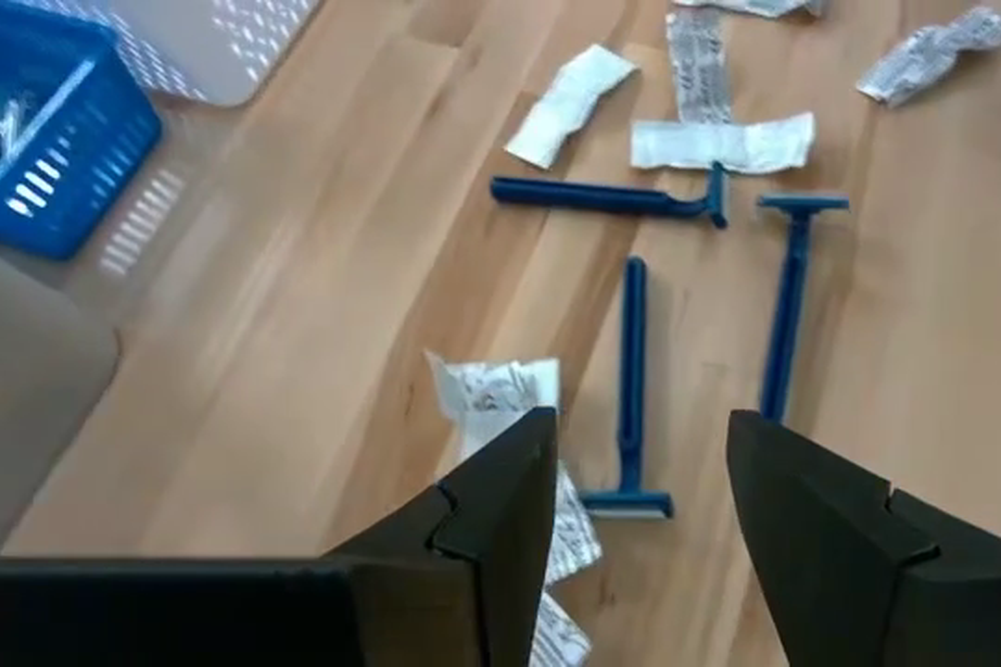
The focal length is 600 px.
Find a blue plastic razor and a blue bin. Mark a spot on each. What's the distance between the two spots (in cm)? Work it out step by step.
Blue plastic razor: pixel (514, 191), depth ≈ 28.9 cm
Blue bin: pixel (89, 136), depth ≈ 28.6 cm
Offset across the image ≈ 20.6 cm
Depth offset = 28.9 - 28.6 = 0.3 cm
Total distance = √(offset across the image² + depth offset²) = √(20.6² + 0.3²) = 20.6 cm
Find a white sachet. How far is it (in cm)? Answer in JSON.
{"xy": [595, 71], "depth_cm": 31.8}
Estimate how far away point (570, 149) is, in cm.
30.6
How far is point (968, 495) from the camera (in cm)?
23.3
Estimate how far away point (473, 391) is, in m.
0.25
